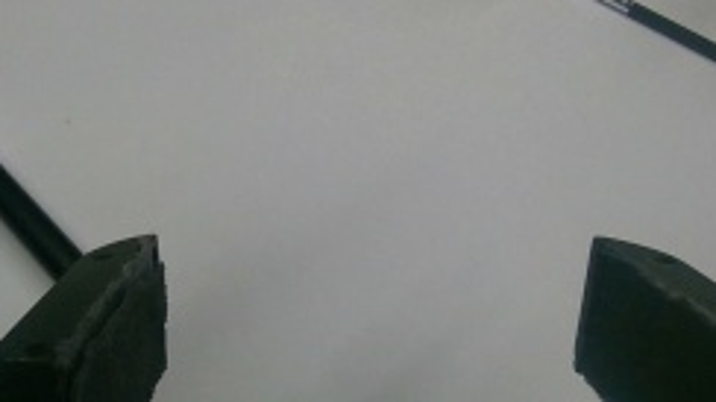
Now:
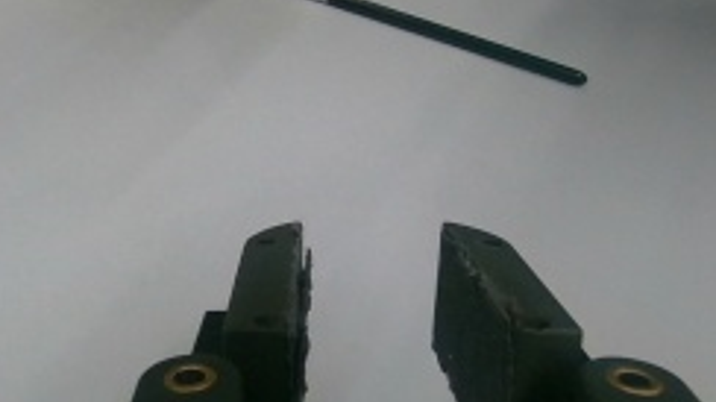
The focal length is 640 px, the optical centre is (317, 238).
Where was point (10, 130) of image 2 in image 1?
[336, 71]
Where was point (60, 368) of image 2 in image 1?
[373, 283]
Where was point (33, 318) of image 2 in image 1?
[353, 236]
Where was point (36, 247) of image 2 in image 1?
[356, 177]
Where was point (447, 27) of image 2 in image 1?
out of view
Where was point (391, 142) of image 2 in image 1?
[680, 158]
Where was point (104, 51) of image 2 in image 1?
[419, 18]
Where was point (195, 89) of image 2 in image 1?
[498, 70]
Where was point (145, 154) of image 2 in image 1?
[452, 118]
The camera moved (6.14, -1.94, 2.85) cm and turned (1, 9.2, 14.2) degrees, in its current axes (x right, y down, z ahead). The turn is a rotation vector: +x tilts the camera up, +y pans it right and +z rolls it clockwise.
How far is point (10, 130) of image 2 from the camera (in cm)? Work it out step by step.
Match in image 1: (336, 71)
Lens distortion: small
With the camera's turn undone = (336, 71) rotated by (-1, -9.2, -14.2) degrees = (193, 94)
Disparity in x = 193 - 10 = 183 px
Pixels from centre = 193 - 317 = -124 px
Depth = (focal length × move right - pixels from centre × move ahead) / disparity = (640 × 6.14 - (-124) × 2.85) / 183 = (3929.6 - (-353.4)) / 183 = 4283 / 183 = 23.4 cm
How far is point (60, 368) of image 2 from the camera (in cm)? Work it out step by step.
Match in image 1: (373, 283)
Lens distortion: small
With the camera's turn undone = (373, 283) rotated by (-1, -9.2, -14.2) degrees = (282, 292)
Disparity in x = 282 - 60 = 222 px
Pixels from centre = 282 - 317 = -35 px
Depth = (focal length × move right - pixels from centre × move ahead) / disparity = (640 × 6.14 - (-35) × 2.85) / 222 = (3929.6 - (-99.75)) / 222 = 4029.35 / 222 = 18.2 cm
